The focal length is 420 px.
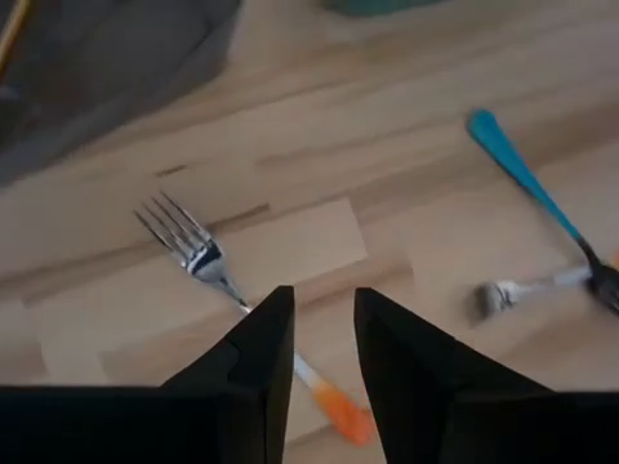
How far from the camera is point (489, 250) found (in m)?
0.297

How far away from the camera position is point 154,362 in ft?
0.811

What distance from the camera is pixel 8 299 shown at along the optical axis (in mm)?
230

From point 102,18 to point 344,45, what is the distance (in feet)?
0.491

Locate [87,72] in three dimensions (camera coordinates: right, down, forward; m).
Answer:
(-0.131, -0.094, 0.239)

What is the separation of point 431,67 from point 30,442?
30.5 centimetres

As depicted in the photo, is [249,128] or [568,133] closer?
[249,128]

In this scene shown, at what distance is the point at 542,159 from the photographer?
306 mm

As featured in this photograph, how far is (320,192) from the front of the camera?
0.889 feet

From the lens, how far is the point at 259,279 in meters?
0.262

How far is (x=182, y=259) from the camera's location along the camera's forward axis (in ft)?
0.826

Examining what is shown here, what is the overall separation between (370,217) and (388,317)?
19.7 centimetres

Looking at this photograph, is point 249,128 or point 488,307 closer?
point 249,128

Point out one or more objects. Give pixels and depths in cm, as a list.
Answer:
- short orange-handled fork (559, 280): 30.7 cm
- teal-handled fork (553, 214): 30.2 cm

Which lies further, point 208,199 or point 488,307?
point 488,307

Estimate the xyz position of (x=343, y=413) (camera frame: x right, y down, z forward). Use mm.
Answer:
(22, 119, 272)

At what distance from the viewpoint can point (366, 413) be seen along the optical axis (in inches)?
10.86

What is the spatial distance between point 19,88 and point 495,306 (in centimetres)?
33.2
